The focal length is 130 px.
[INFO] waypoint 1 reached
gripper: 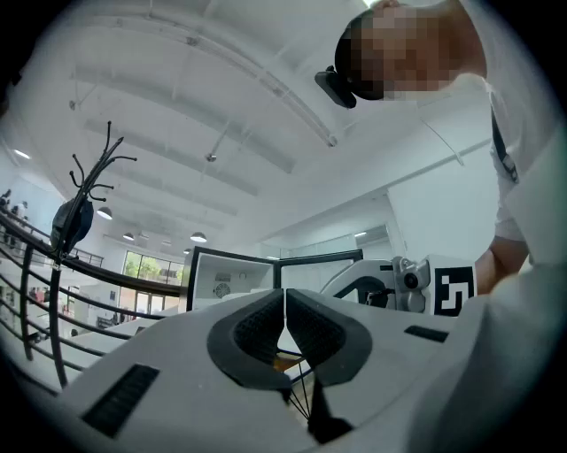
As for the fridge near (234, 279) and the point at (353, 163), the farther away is the point at (353, 163).
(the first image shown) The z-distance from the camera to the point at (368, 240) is 3.9 metres.
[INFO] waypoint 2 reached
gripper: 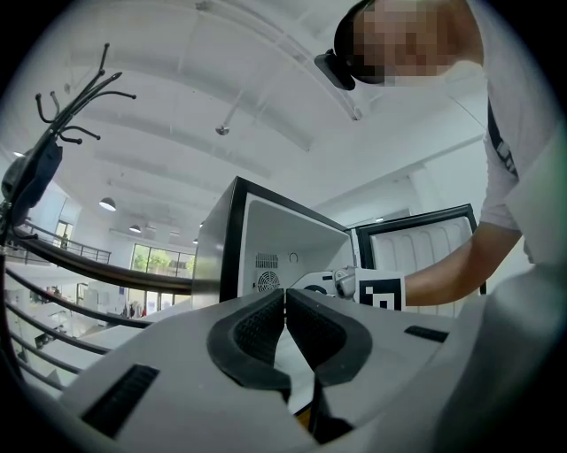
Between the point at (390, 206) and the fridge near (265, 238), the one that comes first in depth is the fridge near (265, 238).
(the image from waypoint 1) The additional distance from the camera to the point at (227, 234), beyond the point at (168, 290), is 4.5 metres.
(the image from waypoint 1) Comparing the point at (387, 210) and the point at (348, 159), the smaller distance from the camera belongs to the point at (348, 159).
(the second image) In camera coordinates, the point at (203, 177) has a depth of 3.7 metres.
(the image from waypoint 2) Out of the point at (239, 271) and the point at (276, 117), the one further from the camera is the point at (276, 117).
